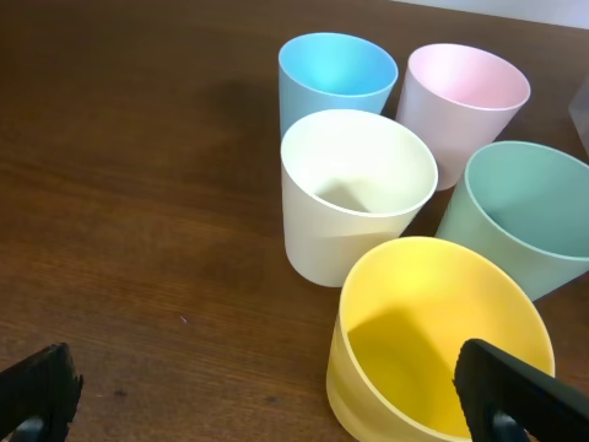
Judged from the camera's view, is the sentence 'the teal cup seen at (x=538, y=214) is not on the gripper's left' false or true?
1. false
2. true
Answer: 2
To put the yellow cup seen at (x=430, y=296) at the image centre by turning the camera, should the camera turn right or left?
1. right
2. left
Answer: 1
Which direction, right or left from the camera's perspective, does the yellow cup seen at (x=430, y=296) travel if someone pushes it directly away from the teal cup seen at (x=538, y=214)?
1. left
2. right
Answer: 1
